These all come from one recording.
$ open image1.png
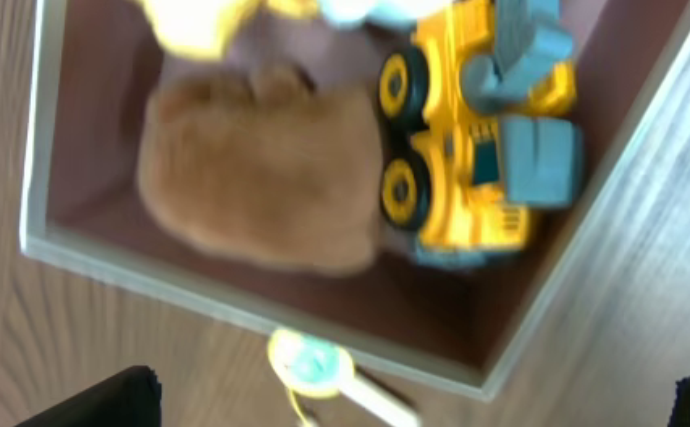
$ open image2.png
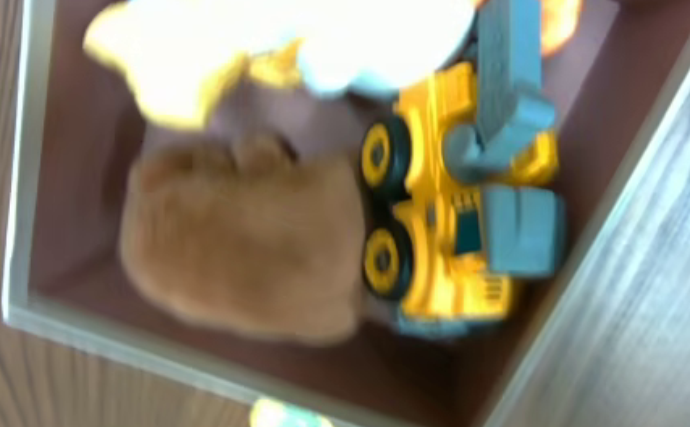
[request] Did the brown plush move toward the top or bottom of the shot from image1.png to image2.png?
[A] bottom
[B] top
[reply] [A] bottom
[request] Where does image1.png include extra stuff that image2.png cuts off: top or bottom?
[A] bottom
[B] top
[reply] [A] bottom
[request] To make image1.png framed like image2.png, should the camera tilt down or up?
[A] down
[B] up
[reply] [B] up
